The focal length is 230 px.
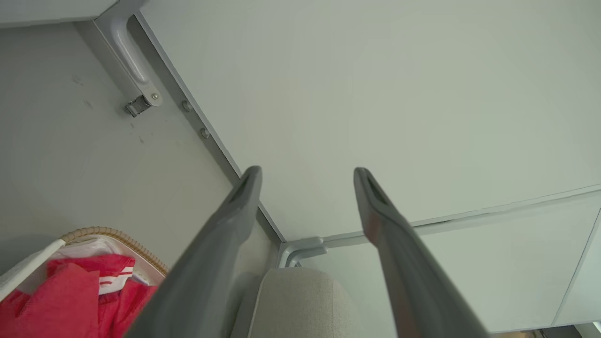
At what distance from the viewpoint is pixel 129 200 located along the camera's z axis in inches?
19.25

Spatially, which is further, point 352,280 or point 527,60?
point 352,280

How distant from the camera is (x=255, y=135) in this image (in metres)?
0.697

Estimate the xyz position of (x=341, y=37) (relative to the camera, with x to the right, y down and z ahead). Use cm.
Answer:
(9.4, -28.4, 52.0)

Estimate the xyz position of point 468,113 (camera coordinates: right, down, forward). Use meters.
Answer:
(0.427, -0.120, 0.567)

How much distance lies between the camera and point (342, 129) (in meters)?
0.654

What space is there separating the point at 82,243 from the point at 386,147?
2.239 feet

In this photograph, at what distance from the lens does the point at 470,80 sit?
522mm

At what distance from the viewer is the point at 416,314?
51mm

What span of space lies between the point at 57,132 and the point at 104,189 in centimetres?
13.3

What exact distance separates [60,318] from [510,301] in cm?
152.1

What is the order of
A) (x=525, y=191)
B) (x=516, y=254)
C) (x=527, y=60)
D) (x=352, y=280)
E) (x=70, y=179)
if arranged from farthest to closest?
(x=352, y=280)
(x=516, y=254)
(x=525, y=191)
(x=527, y=60)
(x=70, y=179)

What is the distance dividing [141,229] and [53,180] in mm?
186

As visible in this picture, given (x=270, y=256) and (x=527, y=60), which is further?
(x=270, y=256)

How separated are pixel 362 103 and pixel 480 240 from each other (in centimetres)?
68.4

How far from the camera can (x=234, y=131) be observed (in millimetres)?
695

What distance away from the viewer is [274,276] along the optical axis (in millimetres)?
678

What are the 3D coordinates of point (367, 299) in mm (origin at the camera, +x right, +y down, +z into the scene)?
(345, 722, 1158)

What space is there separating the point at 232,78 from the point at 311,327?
25.95 inches

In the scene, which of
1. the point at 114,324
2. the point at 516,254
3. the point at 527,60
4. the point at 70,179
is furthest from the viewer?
the point at 516,254

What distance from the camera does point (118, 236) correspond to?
321 mm

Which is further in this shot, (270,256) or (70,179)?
(270,256)

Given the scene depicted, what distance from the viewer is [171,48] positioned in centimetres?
57.8
